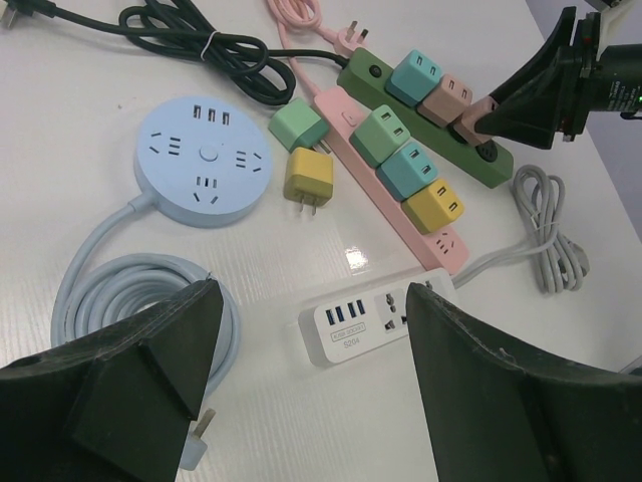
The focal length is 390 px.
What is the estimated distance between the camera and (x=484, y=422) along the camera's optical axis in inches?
2.93

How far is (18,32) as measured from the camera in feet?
1.008

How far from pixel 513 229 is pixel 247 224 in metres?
0.351

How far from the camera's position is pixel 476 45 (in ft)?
1.987

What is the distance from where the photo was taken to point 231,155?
326 millimetres

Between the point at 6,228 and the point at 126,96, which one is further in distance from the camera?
the point at 126,96

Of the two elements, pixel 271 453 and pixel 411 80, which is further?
pixel 411 80

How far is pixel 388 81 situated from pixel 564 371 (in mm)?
408

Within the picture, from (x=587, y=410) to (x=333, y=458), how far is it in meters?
0.312

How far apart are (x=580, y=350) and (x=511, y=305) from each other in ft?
0.413

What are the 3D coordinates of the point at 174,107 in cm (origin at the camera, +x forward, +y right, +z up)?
(31.6, -12.2, 11.1)

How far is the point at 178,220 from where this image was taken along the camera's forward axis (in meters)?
0.315

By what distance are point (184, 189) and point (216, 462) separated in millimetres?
202

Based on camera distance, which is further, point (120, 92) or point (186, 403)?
point (120, 92)

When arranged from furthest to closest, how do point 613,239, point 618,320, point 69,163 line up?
point 613,239 → point 618,320 → point 69,163

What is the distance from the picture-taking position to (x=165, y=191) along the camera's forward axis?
0.293m

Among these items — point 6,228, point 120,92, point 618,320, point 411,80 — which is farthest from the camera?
point 618,320

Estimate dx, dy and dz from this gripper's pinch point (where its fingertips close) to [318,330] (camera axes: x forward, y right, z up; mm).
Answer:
(165, -1, -53)

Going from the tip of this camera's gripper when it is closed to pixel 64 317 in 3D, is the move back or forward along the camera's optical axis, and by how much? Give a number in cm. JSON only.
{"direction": "forward", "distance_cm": 8.9}

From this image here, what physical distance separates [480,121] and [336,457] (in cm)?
35.8

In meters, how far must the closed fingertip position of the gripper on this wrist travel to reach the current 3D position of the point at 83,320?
0.172

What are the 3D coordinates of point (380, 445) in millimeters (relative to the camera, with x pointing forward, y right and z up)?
(338, 48, -174)

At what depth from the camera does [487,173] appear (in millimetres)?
489

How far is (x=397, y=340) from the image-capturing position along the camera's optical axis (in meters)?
0.378

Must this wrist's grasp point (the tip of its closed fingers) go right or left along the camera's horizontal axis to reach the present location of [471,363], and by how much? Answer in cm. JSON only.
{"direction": "right", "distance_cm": 3.5}

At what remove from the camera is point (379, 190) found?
1.297ft

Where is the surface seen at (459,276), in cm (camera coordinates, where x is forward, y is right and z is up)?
(43.5, 14.9, -3.5)
